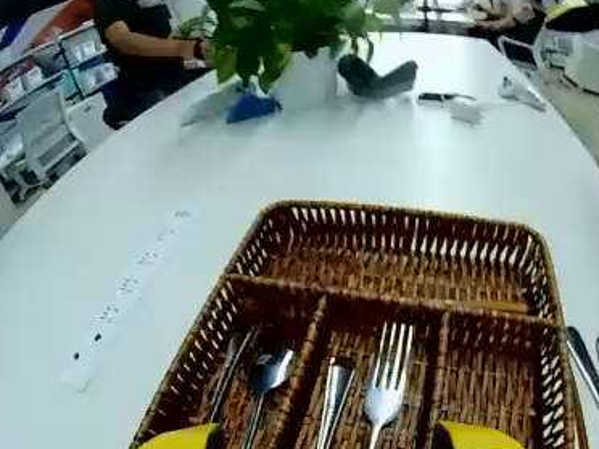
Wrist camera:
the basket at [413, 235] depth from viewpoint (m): 0.29
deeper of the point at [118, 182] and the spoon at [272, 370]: point at [118, 182]
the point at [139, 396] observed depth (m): 0.24
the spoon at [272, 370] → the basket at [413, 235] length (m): 0.17
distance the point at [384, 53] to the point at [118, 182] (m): 0.96
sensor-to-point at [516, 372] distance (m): 0.19
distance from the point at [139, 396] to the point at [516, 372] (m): 0.30
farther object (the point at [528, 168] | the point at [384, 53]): point at [384, 53]
